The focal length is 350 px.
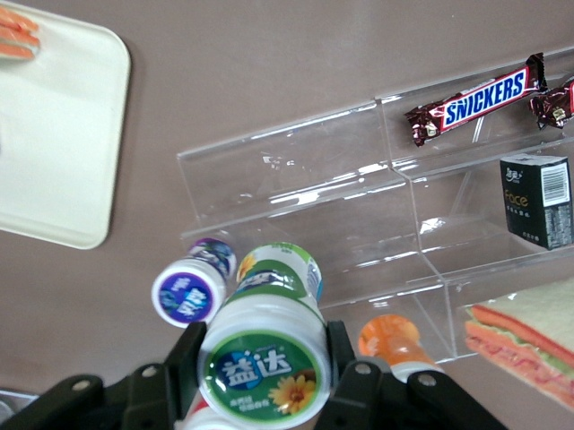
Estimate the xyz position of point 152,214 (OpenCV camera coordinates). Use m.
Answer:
(-0.175, -0.001, 0.438)

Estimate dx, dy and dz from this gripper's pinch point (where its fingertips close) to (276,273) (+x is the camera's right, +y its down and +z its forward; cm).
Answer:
(0.3, -2.5, 1.4)

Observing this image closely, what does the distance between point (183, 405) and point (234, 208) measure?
1.064ft

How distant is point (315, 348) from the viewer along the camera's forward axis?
12.9cm

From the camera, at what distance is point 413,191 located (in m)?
0.416

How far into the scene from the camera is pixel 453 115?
355 mm

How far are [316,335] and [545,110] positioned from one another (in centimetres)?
37.4

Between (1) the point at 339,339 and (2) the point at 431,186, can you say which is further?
(2) the point at 431,186

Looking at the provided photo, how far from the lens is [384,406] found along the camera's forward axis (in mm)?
93

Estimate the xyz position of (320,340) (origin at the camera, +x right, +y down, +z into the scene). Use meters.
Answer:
(0.011, 0.048, 0.132)

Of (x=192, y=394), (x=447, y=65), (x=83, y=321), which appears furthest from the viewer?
(x=83, y=321)

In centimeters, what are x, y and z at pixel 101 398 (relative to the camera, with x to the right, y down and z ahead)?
(-5.5, 5.4, 10.0)

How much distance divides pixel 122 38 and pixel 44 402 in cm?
41.4

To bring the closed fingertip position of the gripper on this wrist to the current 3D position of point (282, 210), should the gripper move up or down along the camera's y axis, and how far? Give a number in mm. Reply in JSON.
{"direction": "up", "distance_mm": 60}

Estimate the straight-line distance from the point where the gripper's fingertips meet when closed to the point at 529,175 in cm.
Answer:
25.8

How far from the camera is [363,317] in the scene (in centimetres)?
45.3

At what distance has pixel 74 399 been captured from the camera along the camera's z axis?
0.092 meters

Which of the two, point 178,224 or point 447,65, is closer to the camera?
point 447,65

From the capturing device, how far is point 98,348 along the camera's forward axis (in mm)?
484

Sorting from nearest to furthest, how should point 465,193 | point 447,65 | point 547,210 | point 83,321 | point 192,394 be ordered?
point 192,394 < point 547,210 < point 447,65 < point 465,193 < point 83,321

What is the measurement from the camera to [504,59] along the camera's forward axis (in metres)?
0.381

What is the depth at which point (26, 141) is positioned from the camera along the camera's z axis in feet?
1.381

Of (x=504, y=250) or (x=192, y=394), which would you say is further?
(x=504, y=250)

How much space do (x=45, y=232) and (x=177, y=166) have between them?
19.9 cm

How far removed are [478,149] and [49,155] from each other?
518 mm

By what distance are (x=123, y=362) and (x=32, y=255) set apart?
0.191 meters

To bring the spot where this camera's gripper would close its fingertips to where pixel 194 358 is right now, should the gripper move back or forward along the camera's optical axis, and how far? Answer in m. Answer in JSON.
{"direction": "back", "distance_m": 0.027}
